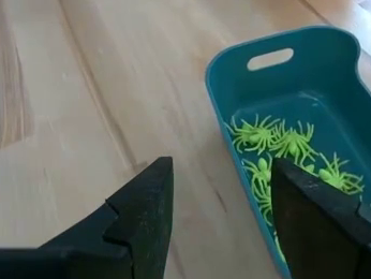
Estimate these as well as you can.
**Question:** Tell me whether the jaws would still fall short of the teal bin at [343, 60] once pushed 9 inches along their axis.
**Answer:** no

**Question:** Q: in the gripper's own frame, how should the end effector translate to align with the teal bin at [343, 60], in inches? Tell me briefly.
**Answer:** Approximately 3.5 inches to the right and 0.4 inches up.

